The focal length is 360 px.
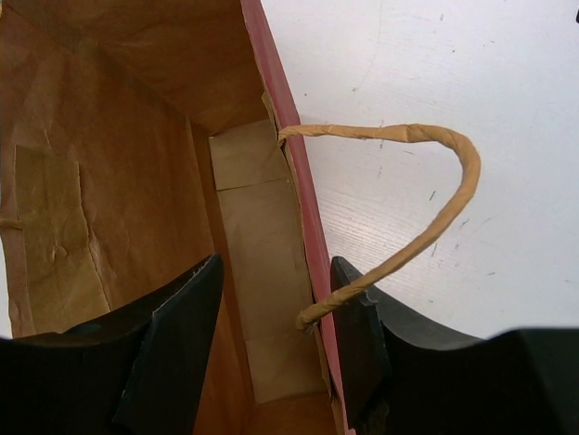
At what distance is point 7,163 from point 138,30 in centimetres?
11.5

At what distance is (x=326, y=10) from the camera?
0.44 meters

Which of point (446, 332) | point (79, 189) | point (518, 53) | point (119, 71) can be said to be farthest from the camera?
point (518, 53)

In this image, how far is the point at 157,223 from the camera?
0.942 feet

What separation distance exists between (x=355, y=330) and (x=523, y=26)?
1.538 feet

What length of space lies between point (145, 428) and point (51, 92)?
203 millimetres

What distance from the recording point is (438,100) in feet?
1.35

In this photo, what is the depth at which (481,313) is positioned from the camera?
1.248 ft

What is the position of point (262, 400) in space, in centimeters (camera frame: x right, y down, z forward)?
(-3.0, 19.9, 39.1)

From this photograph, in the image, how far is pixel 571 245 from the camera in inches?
14.90

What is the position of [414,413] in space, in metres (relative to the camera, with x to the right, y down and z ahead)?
(0.022, 0.034, 0.063)

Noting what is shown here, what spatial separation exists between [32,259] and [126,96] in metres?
0.15

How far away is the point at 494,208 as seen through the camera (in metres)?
0.39

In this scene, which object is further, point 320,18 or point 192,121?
point 320,18

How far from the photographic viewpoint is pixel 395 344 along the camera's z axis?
0.214 ft

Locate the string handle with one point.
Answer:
[448,217]

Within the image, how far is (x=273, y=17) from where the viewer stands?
1.468 feet

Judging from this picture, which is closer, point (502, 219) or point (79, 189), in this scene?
point (79, 189)
